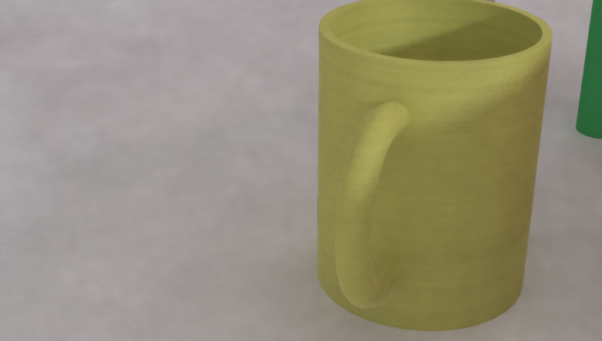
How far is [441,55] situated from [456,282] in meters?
0.085

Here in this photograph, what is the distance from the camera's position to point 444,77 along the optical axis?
0.882ft

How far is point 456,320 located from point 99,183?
171mm

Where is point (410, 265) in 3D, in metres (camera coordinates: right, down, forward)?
(0.034, 0.029, 0.296)

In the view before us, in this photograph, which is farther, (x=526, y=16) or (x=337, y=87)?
(x=526, y=16)

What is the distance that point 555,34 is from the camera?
1.922ft

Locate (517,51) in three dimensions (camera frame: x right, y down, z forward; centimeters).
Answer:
(7.2, -4.0, 31.7)

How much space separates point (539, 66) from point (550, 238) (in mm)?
99

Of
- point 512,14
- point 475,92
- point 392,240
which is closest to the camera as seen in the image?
point 475,92

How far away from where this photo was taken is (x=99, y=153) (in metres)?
0.429

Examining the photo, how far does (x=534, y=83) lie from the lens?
0.928 ft

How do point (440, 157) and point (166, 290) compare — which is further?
point (166, 290)

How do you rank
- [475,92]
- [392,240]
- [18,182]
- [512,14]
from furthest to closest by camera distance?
[18,182], [512,14], [392,240], [475,92]

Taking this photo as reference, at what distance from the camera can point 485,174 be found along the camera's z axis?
0.934ft

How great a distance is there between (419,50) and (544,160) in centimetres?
11.4

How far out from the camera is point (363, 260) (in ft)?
0.854

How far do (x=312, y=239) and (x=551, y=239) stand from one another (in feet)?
0.296

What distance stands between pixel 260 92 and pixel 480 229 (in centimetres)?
22.6

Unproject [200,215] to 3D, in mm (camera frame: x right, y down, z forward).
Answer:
(-40, 18, 376)

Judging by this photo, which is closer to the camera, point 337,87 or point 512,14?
point 337,87

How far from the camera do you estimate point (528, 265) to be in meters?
0.343

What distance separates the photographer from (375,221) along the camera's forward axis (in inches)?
11.60

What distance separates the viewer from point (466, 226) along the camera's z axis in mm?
291
